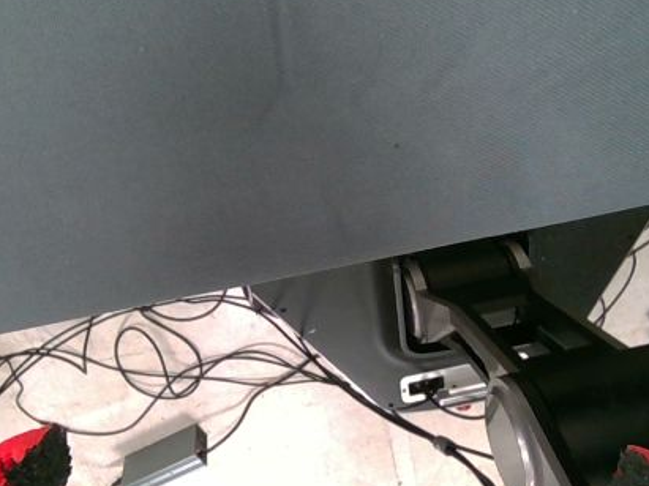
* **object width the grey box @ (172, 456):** 9cm.
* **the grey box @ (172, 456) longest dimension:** 23cm.
